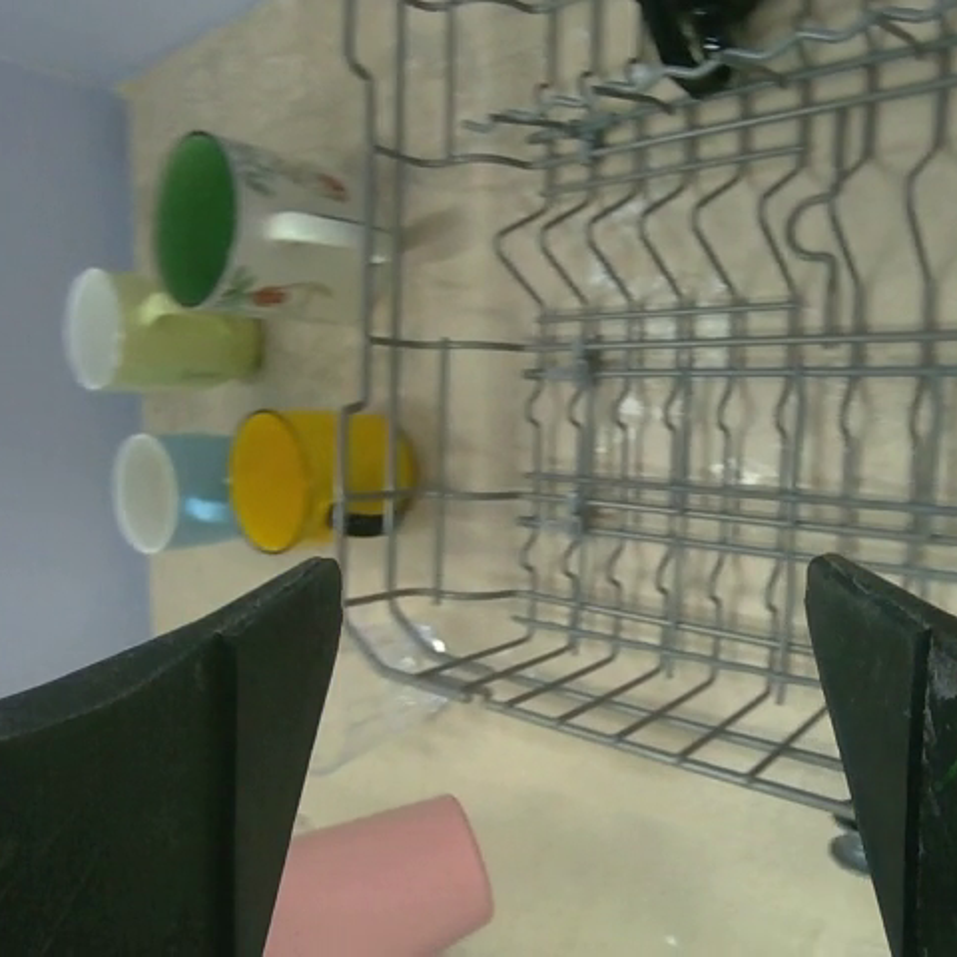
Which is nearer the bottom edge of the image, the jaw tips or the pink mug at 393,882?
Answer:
The pink mug at 393,882
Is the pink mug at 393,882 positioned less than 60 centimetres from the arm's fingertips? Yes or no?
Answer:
Yes
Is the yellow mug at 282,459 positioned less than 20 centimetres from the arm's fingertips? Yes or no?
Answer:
No
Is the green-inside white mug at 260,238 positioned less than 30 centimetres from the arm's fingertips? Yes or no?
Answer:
No
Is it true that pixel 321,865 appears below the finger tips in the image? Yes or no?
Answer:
Yes
